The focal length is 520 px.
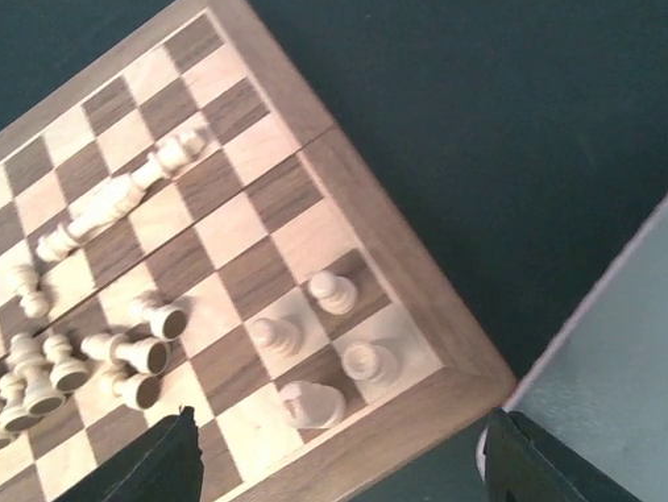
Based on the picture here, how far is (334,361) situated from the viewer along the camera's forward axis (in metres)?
0.214

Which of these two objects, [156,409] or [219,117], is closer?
[156,409]

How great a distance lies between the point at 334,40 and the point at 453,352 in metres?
0.192

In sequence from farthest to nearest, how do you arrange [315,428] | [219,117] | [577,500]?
[219,117], [315,428], [577,500]

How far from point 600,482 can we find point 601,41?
9.74 inches

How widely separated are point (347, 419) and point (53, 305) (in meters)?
0.167

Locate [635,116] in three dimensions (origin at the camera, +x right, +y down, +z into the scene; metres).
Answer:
(0.137, -0.061, 0.235)

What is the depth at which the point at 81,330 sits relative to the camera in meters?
0.255

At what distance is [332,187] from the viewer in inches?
9.41

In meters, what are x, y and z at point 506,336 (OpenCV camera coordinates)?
(0.074, 0.037, 0.221)

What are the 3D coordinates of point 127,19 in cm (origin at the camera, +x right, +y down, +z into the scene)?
(-14.3, -16.0, 35.5)

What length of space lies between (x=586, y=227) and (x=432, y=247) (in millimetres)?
67

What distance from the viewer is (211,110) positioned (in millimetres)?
275

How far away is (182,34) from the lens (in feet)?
0.983

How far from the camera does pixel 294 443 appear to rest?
0.208 meters

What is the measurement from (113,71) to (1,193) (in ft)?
0.323

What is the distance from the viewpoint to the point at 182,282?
0.247 m

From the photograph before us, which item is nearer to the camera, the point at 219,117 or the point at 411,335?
the point at 411,335

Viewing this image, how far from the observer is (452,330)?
20.5 centimetres

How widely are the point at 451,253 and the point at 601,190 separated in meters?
0.071

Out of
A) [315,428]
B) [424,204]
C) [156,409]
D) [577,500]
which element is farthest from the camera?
[424,204]

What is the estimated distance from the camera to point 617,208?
0.225 m
